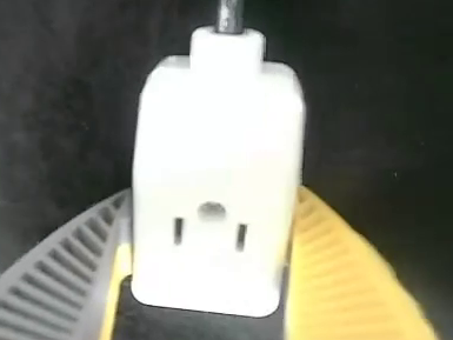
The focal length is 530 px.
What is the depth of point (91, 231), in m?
0.109
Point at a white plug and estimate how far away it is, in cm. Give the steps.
Position in the image: (217, 171)
Edge pixels: (203, 310), (230, 36)
Size in the image = √((230 − 203)² + (310 − 36)²) = 275 px
True size ≈ 5.9 cm
Distance from the camera = focal length × true size ÷ size in the image = 530 × 5.9 ÷ 275 = 11.4 cm
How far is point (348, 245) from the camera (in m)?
0.101
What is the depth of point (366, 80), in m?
0.114
